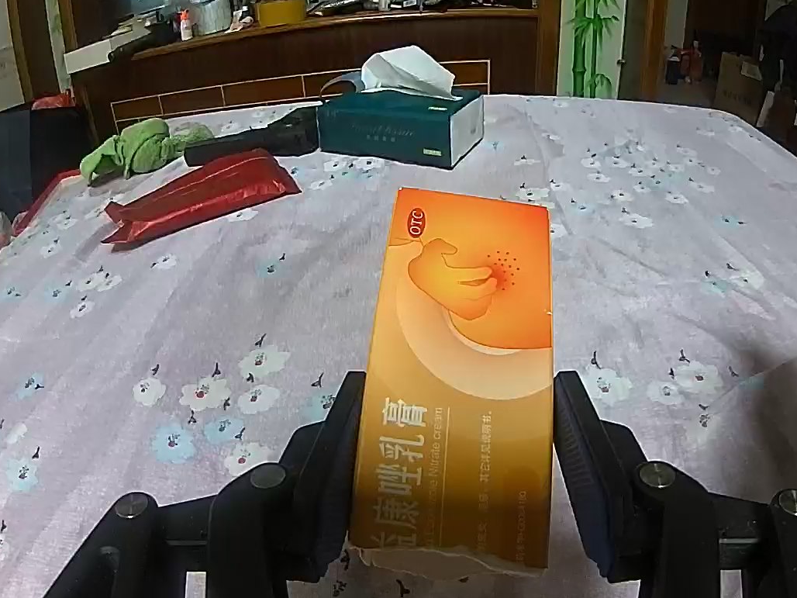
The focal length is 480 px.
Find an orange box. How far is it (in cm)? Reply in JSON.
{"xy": [455, 431], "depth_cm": 10.2}
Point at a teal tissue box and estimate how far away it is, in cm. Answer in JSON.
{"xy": [364, 123], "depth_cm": 42.7}
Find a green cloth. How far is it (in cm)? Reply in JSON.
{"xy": [145, 144], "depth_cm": 42.6}
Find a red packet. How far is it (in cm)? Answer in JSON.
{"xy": [231, 183], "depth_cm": 37.3}
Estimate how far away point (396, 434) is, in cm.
10.0
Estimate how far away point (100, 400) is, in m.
0.196
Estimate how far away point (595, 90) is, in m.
1.162
